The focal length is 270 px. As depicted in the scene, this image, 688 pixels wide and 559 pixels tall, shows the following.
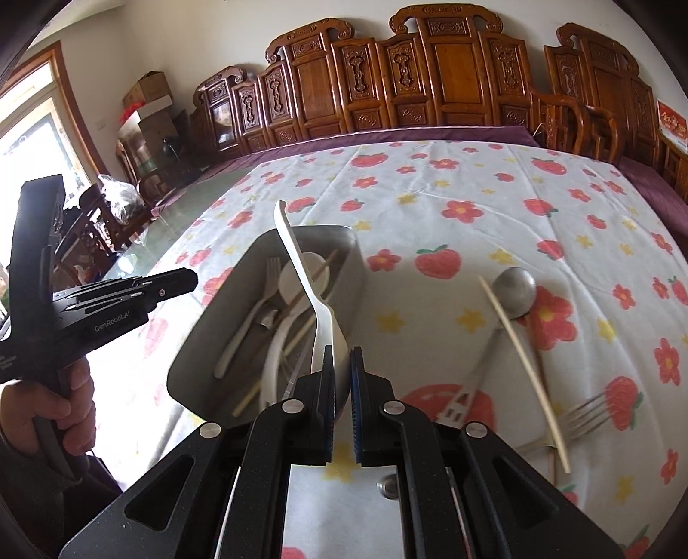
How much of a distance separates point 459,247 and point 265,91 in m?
1.508

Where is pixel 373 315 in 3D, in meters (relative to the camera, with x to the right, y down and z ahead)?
(0.029, 0.023, 0.242)

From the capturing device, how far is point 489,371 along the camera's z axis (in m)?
0.175

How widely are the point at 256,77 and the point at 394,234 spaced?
5.010 feet

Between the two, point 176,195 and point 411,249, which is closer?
point 411,249

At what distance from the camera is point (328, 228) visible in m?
0.265

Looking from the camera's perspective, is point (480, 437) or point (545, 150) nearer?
point (480, 437)

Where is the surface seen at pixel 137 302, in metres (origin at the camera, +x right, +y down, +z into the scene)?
(-0.121, 0.007, 0.122)

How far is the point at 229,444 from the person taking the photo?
0.065 m

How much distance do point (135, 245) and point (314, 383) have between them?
33.86 inches

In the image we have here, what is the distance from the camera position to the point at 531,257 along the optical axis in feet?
0.771

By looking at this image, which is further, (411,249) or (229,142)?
(229,142)

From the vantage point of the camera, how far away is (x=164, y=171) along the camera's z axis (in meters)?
1.370

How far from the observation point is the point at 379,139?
0.940 m

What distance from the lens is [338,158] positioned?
0.569 m

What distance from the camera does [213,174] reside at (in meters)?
1.321

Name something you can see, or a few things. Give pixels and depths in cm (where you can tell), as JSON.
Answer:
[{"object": "white plastic spoon", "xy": [301, 266]}, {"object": "chopstick", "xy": [529, 370], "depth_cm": 16.2}, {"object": "metal tray", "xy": [202, 314]}, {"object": "metal spoon", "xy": [514, 292], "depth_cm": 20.1}, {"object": "fork", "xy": [585, 413]}]

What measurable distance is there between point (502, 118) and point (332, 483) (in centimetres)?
131.5
